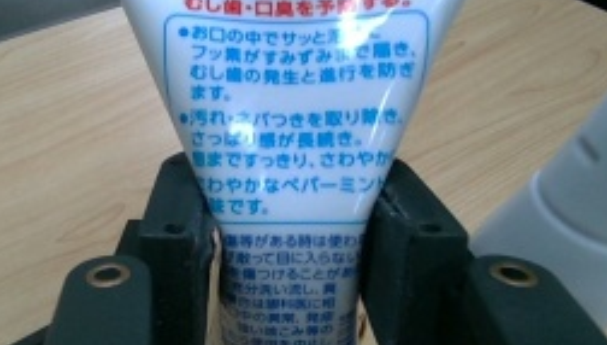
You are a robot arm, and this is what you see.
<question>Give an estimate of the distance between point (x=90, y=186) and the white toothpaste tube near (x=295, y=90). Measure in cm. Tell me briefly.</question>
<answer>Somewhere around 20.8 centimeters.</answer>
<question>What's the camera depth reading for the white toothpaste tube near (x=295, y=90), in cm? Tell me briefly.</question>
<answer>I'd say 8.3 centimeters.</answer>
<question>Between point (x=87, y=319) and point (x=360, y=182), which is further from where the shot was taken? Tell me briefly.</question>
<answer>point (x=360, y=182)</answer>
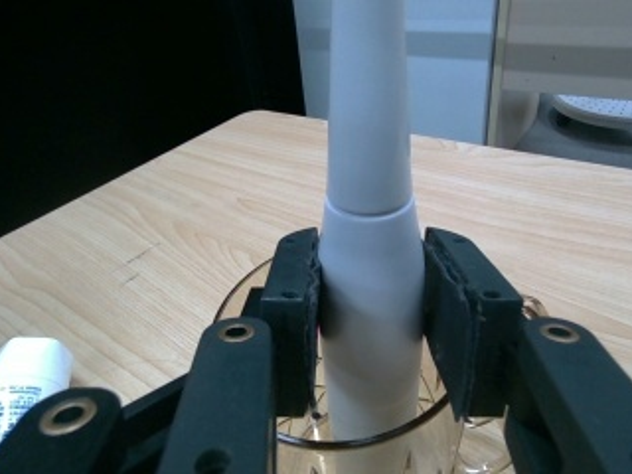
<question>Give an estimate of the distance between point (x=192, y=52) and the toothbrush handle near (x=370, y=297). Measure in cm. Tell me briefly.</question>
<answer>Somewhere around 151.1 centimeters.</answer>
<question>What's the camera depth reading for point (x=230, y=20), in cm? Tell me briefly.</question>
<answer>I'd say 130.1 centimeters.</answer>
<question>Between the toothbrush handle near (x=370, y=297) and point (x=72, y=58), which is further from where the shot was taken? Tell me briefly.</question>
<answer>point (x=72, y=58)</answer>
